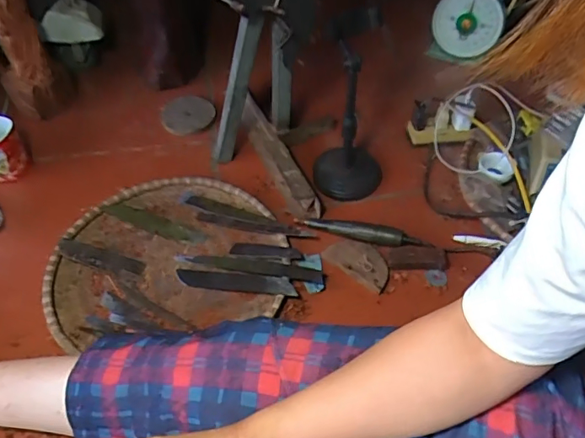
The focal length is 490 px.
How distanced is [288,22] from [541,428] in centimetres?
55.5

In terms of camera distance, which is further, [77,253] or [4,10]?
[4,10]

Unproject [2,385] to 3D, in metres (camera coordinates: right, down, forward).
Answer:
(-0.324, 0.186, 0.542)

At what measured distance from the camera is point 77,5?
3.174 feet

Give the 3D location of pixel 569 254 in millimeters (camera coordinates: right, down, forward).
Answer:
(158, 21, 284)

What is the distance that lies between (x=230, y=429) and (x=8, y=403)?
1.067ft

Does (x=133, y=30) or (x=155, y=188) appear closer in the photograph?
(x=155, y=188)

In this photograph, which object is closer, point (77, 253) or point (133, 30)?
point (77, 253)

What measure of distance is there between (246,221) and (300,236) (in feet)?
0.297

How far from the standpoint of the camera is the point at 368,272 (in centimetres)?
69.9

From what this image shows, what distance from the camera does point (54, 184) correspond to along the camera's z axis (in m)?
0.855

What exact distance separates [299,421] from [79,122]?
0.726 metres

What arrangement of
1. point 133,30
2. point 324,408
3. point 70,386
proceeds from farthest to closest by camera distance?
point 133,30
point 70,386
point 324,408

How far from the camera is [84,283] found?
70.7 cm

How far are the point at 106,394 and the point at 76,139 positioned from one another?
0.526 meters

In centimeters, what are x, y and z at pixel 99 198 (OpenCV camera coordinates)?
(-34.6, -3.7, 87.6)

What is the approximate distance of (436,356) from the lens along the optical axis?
15.06 inches

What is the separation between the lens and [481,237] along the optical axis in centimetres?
73.2

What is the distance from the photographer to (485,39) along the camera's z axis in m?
0.956

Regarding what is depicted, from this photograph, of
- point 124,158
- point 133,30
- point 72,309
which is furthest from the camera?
point 133,30

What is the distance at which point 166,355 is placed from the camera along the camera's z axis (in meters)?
0.487

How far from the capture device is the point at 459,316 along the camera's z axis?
0.397m

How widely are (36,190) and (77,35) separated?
33.3 cm
